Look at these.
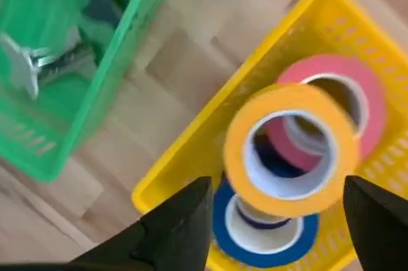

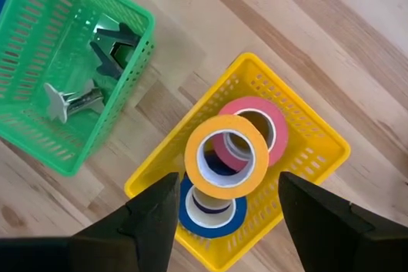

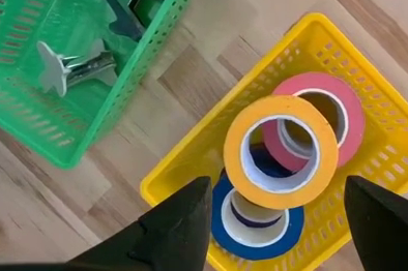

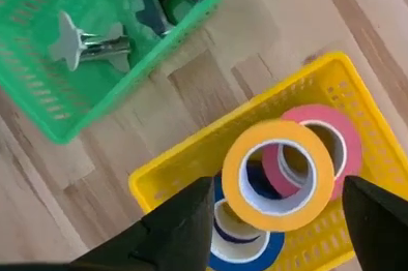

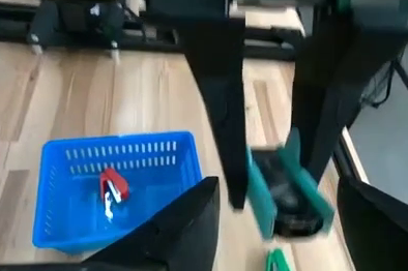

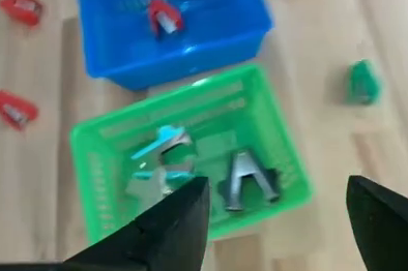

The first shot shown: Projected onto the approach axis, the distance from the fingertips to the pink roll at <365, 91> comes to 0.066 m.
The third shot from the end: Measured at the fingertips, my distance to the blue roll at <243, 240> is 0.138 m.
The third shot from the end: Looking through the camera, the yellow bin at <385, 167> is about 0.220 m away.
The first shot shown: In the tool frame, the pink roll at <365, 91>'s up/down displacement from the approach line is 0.016 m up.
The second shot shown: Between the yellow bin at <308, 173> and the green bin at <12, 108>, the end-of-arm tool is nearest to the yellow bin.
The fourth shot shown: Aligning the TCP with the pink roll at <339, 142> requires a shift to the right.
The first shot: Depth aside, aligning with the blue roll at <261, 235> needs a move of 0.005 m to the left and 0.073 m down.
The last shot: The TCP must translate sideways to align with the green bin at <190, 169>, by 0.061 m to the left.
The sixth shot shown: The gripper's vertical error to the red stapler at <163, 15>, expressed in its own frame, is 0.047 m up.
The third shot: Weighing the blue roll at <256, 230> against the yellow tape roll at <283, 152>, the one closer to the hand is the yellow tape roll.
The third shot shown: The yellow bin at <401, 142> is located 0.146 m from the end effector's fingertips.
